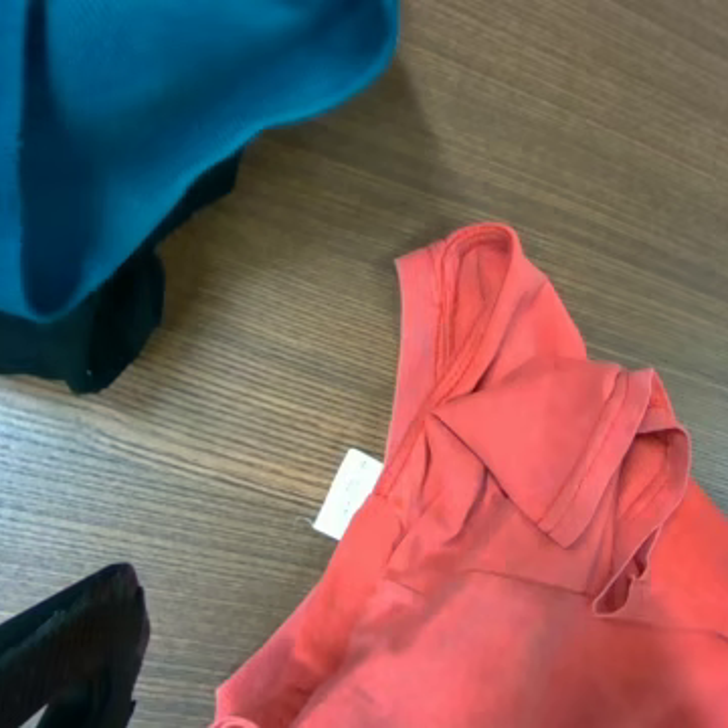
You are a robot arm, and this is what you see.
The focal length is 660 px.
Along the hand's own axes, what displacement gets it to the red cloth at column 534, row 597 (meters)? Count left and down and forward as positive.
(-0.028, +0.108, +0.106)
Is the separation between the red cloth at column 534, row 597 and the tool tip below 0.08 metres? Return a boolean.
False
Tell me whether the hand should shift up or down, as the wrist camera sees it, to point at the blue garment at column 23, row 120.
up
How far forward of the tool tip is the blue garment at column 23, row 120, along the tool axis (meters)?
0.084
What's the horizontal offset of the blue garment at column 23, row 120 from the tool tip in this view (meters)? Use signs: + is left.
+0.097
